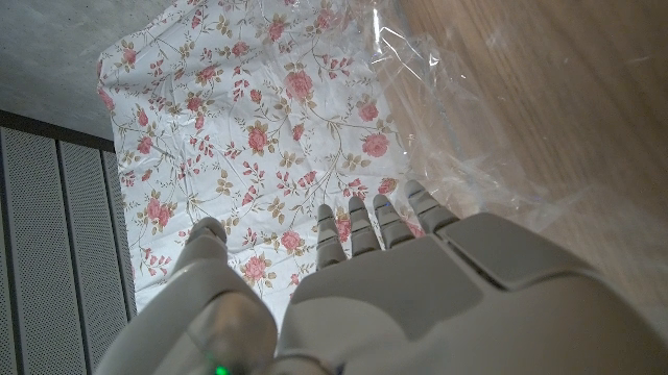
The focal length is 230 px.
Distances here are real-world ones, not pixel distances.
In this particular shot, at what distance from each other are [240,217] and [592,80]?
26.46 inches

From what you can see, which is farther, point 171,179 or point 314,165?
point 171,179

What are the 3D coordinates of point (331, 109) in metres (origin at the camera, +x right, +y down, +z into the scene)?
(0.007, -0.207, 0.626)

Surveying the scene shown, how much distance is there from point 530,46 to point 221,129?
27.68 inches

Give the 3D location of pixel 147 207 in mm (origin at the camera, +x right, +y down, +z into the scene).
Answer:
(-563, 42, 722)

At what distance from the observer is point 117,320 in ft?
4.04

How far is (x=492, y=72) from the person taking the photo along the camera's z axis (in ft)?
0.57

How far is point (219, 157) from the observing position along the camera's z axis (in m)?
0.68

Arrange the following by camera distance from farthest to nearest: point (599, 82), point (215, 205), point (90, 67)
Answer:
point (90, 67), point (215, 205), point (599, 82)

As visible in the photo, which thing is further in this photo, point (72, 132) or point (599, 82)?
point (72, 132)

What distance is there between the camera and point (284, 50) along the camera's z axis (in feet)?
2.23

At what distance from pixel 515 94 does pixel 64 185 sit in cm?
182.6

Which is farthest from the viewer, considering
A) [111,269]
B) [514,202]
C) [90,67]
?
[111,269]

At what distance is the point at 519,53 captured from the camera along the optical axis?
0.473 ft

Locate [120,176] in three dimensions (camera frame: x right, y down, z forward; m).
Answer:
(-0.695, -0.051, 0.775)

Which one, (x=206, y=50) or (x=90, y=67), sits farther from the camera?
(x=90, y=67)

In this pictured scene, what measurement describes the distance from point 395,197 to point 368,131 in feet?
0.55

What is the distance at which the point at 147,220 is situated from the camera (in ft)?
2.35

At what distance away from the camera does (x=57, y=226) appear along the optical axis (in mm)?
1130

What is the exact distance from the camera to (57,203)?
1.16 metres

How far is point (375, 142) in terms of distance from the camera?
1.913ft

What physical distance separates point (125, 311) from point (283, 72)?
4.869 feet

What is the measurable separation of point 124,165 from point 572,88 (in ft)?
3.41
